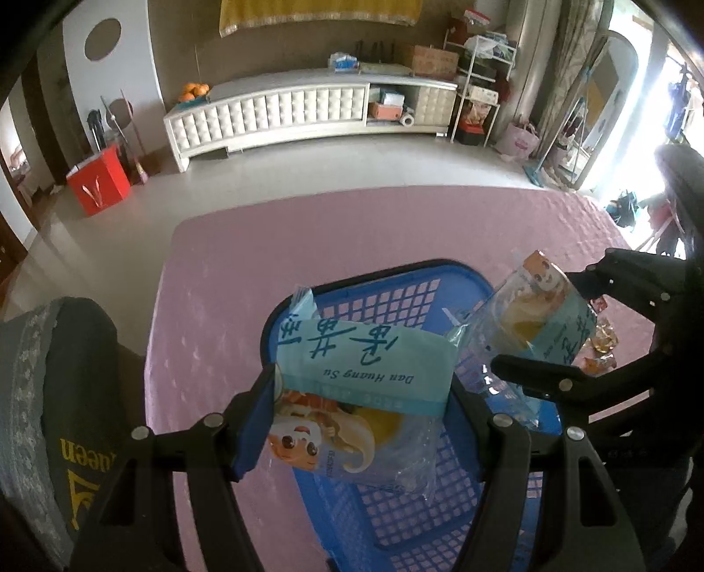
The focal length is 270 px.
- the snack packet at (361,396) to the spot at (381,64) straight line: 64.9 inches.
- the spot at (216,222) vs the snack packet at (361,396) depth delta: 11.9 inches.
- the spot at (533,100) vs the blue basket at (396,524) farther: The spot at (533,100).
- the spot at (276,465) vs the spot at (313,352) depth delta: 4.7 inches.
- the spot at (353,74) distance from viewpoint: 42.0 inches.
- the spot at (381,64) vs the spot at (369,391) nearer camera: The spot at (369,391).
